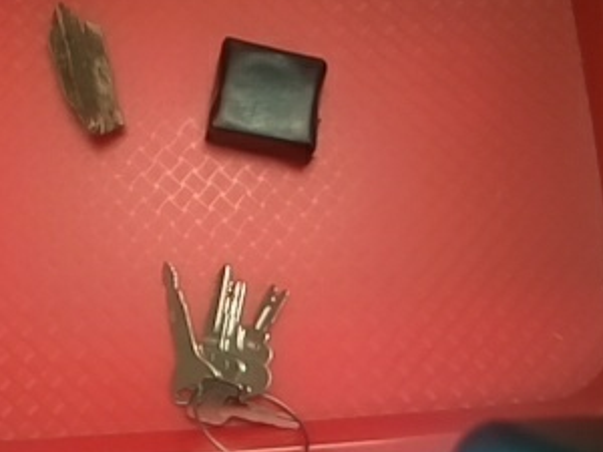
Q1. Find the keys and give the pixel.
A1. (x=218, y=338)

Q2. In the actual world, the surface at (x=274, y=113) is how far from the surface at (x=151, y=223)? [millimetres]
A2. Around 72 mm, point to point.

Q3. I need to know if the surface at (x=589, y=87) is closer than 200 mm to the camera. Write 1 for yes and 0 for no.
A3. 0

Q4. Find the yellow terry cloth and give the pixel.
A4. There isn't a yellow terry cloth in this view.

